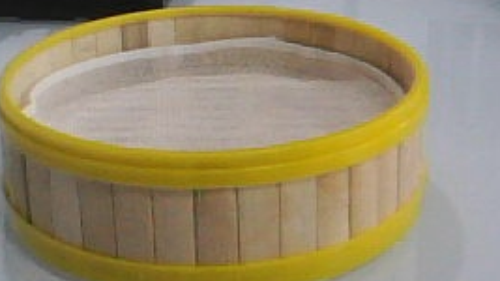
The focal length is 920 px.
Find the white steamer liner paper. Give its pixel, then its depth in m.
(206, 94), 0.546 m
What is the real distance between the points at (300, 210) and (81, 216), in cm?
9.5
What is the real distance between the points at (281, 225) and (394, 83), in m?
0.149
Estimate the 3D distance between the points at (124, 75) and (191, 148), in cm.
10.1
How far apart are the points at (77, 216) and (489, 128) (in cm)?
27.9
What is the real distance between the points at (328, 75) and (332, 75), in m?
0.003
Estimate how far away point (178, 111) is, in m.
0.521
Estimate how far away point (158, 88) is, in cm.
54.8
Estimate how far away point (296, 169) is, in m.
0.387
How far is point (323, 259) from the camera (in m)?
0.406
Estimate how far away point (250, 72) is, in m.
0.574
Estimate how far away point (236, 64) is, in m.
0.578
